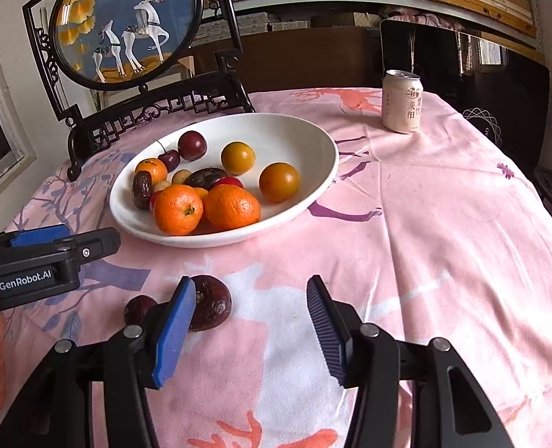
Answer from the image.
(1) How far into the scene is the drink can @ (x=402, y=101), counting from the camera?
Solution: Roughly 30.5 cm from the viewpoint.
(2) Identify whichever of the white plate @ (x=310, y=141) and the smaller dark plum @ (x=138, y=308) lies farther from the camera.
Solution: Farther: the white plate
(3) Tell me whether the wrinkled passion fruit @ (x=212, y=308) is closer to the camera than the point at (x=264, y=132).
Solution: Yep
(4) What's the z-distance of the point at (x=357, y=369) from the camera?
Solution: It's roughly 7.0 cm from the lens.
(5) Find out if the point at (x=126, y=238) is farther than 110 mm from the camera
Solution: Yep
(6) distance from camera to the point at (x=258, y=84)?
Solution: 101.9 cm, roughly.
